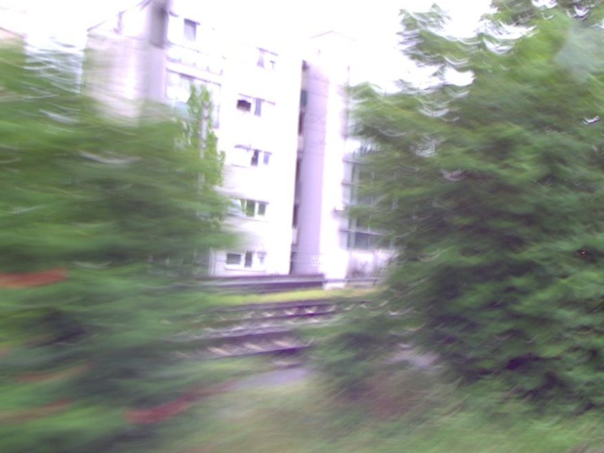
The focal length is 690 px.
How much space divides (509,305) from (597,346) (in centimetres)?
106

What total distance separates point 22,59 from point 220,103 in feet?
111

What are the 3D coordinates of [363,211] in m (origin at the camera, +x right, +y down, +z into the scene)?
(0.49, -0.11, 5.50)

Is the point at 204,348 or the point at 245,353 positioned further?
the point at 204,348

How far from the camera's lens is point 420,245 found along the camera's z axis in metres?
5.45

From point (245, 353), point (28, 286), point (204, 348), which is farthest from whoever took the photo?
point (204, 348)

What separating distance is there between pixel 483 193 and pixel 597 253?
45.2 inches

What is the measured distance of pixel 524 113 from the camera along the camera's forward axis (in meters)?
4.94

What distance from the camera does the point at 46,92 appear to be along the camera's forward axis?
3290 millimetres

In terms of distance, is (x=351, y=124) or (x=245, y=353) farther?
(x=245, y=353)

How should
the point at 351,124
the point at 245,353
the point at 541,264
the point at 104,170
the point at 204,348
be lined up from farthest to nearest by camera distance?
1. the point at 204,348
2. the point at 245,353
3. the point at 351,124
4. the point at 541,264
5. the point at 104,170

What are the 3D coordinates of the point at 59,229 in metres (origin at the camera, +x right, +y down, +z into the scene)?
(-0.98, 0.01, 2.76)

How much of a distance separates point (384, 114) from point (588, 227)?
5.70 feet

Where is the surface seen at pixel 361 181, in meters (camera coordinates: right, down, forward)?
(0.50, -0.36, 5.82)

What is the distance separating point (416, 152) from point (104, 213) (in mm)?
3020

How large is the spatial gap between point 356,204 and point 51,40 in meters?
2.77

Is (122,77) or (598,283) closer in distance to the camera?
(122,77)

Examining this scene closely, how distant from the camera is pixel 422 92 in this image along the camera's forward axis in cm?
496

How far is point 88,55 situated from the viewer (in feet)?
9.93

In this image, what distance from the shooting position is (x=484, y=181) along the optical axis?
5.33 metres

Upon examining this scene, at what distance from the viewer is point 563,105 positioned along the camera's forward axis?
5.16 m

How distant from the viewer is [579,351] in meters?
6.38

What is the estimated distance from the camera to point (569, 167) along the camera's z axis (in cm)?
521
